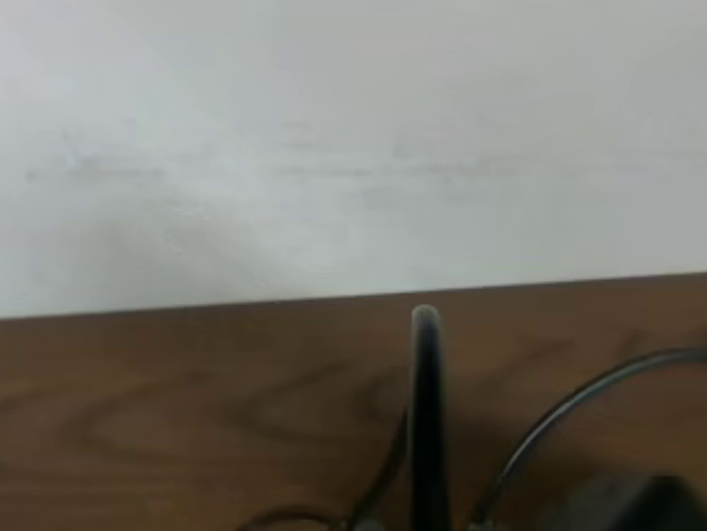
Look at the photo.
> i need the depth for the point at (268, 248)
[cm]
Estimated at 58.8 cm.
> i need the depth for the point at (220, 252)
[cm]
Estimated at 58.2 cm.
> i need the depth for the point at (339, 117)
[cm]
Estimated at 50.3 cm.
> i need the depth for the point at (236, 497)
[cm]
Estimated at 51.7 cm.
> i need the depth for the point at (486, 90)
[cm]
Estimated at 50.4 cm.
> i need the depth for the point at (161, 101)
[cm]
Estimated at 47.0 cm.
